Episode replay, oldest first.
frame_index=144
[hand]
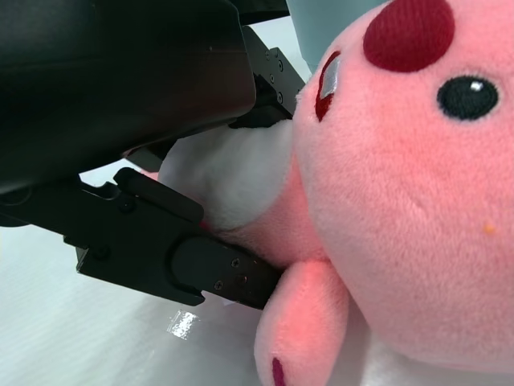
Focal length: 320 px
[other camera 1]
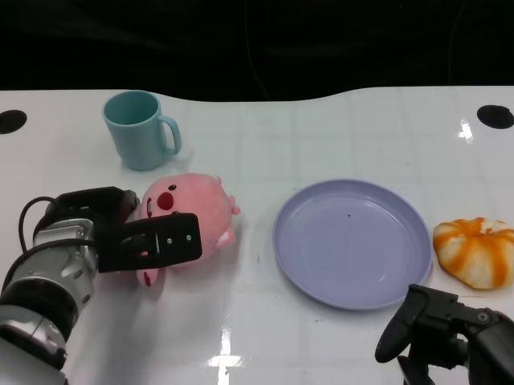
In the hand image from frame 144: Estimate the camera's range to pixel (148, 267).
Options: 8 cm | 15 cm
8 cm
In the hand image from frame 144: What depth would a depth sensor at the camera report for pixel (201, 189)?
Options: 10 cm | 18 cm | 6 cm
10 cm
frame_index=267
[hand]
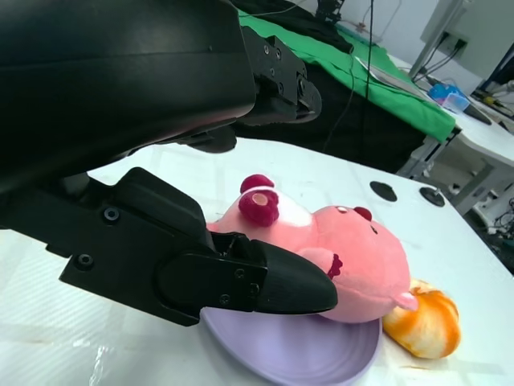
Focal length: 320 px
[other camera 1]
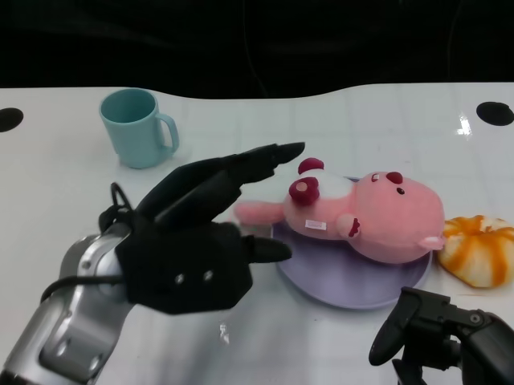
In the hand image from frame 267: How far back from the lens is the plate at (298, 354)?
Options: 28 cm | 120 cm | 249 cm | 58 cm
28 cm
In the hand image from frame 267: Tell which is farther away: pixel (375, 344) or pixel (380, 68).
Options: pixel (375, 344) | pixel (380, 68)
pixel (380, 68)
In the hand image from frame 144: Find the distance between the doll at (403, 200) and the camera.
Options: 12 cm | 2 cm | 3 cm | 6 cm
6 cm
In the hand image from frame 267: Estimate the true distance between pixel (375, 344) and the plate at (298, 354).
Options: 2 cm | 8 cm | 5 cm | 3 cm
8 cm
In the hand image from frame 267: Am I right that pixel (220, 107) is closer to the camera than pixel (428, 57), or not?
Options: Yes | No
Yes
